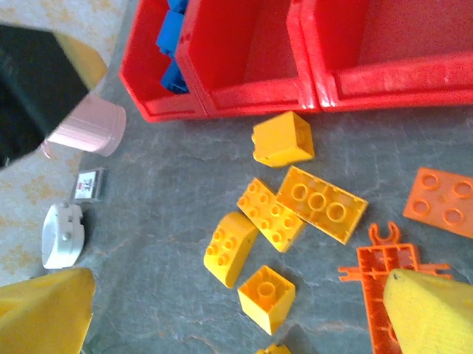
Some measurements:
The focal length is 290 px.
Input: If the camera pans right, does the long studded brick near (321, 203) leave the frame later or earlier than whatever is at the centre right now?
Output: later
Input: For someone opposite the camera, to bring the rounded brick near (230, 247) closer to the long studded brick near (321, 203), should I say move it to your right or left?
Output: left
Input: Picture a shutter sliding down over the image from the top. Which gets covered first: the yellow cube near (282, 139) or the rounded brick near (230, 247)?
Output: the yellow cube
